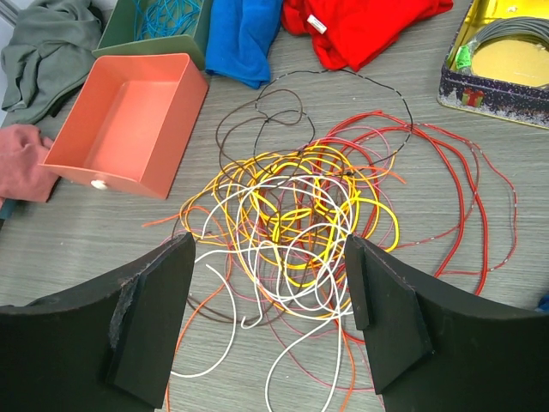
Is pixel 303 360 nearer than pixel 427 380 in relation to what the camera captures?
No

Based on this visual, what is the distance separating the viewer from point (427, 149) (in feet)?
1.211

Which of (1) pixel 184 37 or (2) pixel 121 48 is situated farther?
(2) pixel 121 48

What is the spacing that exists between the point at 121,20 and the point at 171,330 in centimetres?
62.6

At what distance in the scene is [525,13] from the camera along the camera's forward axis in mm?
389

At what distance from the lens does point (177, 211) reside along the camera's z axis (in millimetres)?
444

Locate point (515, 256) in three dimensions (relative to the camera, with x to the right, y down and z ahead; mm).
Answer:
(221, 47, 307)

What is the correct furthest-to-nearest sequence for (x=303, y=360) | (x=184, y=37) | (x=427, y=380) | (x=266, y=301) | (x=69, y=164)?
(x=69, y=164), (x=184, y=37), (x=266, y=301), (x=303, y=360), (x=427, y=380)

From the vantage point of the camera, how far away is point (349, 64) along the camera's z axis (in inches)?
16.90

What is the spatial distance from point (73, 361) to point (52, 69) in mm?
705

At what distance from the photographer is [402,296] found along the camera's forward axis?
8.9 centimetres

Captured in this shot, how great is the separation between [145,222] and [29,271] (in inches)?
7.96

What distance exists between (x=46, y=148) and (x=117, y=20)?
0.804ft

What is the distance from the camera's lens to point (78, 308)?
0.067 metres

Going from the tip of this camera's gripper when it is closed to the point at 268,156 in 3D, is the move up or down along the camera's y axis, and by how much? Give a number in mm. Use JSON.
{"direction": "up", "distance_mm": 80}

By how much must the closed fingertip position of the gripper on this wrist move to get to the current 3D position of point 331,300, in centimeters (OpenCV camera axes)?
(6.0, 7.9, 19.4)

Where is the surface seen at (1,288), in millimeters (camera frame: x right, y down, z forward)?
(-407, 123, 493)

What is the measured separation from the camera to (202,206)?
17.07 inches

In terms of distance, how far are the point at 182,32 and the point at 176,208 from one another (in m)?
0.322

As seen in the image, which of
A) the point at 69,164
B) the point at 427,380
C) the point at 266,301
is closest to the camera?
the point at 427,380

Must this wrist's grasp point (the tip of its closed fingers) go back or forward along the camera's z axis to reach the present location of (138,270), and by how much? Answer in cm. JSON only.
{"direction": "back", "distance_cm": 5.0}

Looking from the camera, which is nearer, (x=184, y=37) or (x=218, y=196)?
(x=218, y=196)

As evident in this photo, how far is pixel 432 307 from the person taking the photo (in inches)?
2.87

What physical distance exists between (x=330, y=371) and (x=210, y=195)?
0.248 meters

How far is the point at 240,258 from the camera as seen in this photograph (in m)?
0.383

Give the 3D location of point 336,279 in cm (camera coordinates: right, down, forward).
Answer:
(6.3, 7.6, 34.6)

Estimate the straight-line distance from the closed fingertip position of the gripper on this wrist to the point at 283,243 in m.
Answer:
0.228
